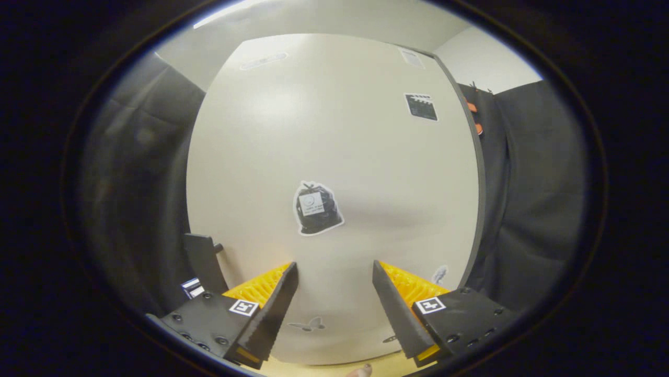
What's the depth to the point at pixel (334, 157)? Answer in a sentence.
=> From the viewpoint of this photo, the point at pixel (334, 157) is 15.2 centimeters away.
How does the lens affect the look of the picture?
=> It gives a curved, fisheye view with black around the edges.
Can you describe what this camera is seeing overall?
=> A gripper with two jaws, dark with yellow parts, is facing a large pale panel that has several stickers on it. Dark fabric hangs on both sides of the panel. Some orange objects are partly visible near the upper right.
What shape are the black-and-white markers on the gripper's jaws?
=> They are square.
